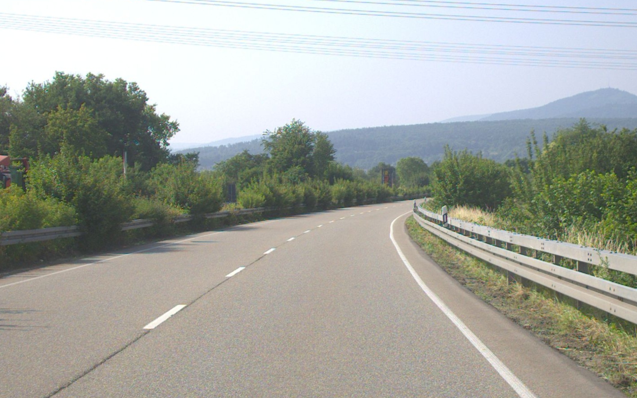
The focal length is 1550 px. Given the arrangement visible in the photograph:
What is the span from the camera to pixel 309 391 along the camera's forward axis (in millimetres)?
12404

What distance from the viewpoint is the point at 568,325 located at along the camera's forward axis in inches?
758

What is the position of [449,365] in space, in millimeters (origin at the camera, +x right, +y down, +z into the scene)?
(1225, 1546, 14473)

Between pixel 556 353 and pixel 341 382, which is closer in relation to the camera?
pixel 341 382

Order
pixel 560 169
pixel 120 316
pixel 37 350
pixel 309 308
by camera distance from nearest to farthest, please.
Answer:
pixel 37 350 < pixel 120 316 < pixel 309 308 < pixel 560 169

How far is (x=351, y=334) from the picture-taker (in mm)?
17788

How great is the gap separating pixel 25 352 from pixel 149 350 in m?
1.24

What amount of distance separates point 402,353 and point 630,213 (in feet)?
86.7

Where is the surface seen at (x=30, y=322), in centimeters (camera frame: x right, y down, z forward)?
(-359, 154, 1940)

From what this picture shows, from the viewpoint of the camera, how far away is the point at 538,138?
170 feet

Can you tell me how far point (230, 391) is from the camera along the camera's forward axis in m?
12.4

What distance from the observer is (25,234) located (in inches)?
1389

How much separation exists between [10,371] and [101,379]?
113 centimetres

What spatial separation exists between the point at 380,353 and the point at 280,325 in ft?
11.5

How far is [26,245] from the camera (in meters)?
35.7

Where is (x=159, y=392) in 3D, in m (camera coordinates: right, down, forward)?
(-1.26, 1.53, 12.35)

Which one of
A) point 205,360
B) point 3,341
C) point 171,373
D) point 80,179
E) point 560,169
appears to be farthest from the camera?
point 560,169

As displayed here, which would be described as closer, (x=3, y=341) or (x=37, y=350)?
(x=37, y=350)

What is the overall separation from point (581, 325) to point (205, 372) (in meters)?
6.22

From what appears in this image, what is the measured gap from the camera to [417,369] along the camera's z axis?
1413cm

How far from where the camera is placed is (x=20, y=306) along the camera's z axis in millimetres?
22576

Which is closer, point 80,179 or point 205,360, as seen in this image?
point 205,360

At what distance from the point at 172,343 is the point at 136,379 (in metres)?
3.23
